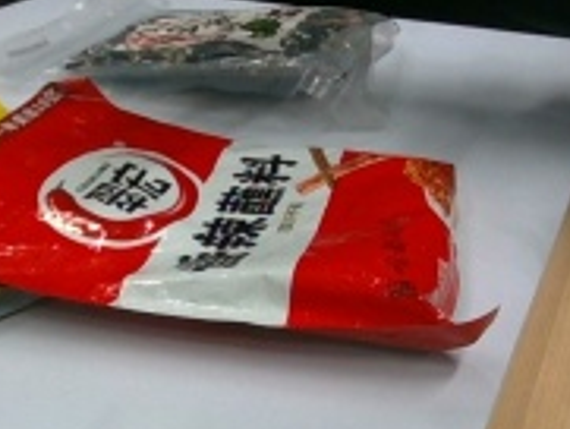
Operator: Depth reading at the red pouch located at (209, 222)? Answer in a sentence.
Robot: From the lens, the red pouch located at (209, 222) is about 27.6 centimetres away.
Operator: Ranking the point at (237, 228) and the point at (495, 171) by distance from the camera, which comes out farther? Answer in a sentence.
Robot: Between the point at (237, 228) and the point at (495, 171), the one lying at greater depth is the point at (495, 171).
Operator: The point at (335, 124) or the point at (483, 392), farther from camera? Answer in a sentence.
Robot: Of the point at (335, 124) and the point at (483, 392), the more remote from the camera is the point at (335, 124).
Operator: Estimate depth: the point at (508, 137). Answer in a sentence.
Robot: Looking through the camera, the point at (508, 137) is about 39.0 centimetres away.
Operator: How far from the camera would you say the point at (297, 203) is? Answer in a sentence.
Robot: Along the camera's viewing axis, the point at (297, 203) is 28.9 centimetres out.
